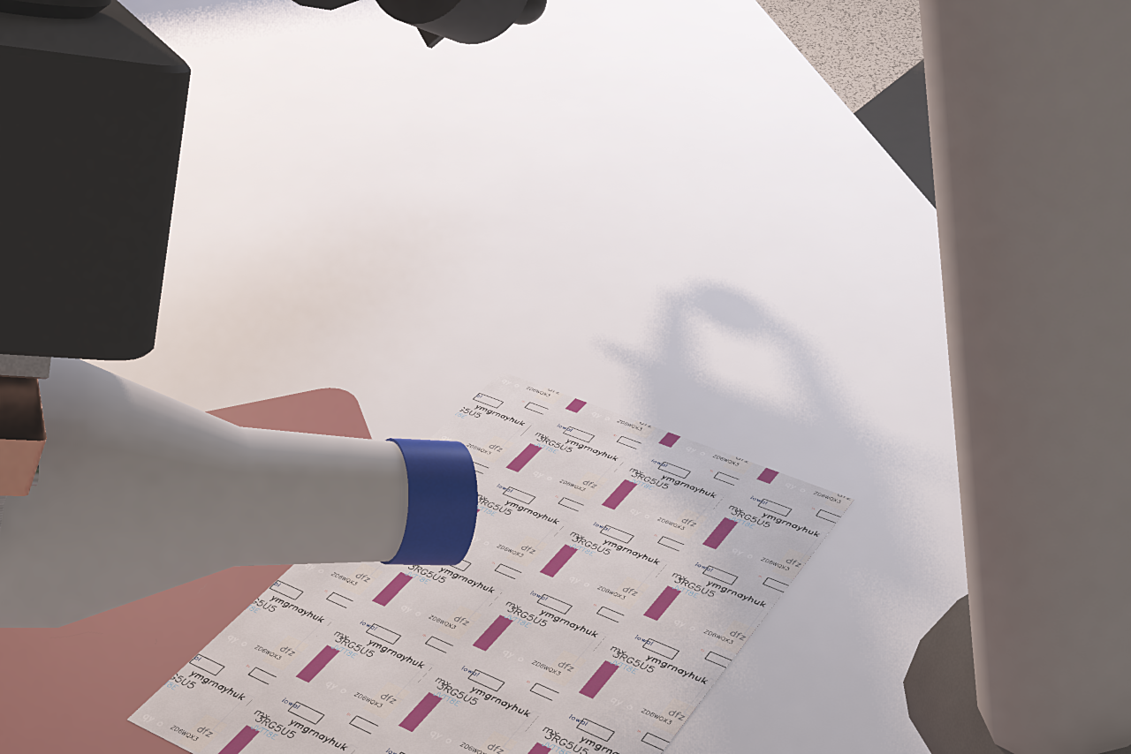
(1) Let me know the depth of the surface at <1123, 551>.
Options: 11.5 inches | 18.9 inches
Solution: 18.9 inches
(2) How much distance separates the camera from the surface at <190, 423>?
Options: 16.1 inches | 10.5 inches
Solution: 16.1 inches
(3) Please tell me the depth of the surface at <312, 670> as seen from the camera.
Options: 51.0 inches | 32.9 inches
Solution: 32.9 inches
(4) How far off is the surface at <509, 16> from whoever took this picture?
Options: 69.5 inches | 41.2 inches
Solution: 41.2 inches
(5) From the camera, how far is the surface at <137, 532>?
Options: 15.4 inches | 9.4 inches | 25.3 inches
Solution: 15.4 inches
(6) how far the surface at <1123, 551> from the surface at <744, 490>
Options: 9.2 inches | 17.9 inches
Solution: 17.9 inches
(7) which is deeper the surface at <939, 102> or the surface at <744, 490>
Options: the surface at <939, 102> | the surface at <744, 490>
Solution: the surface at <744, 490>
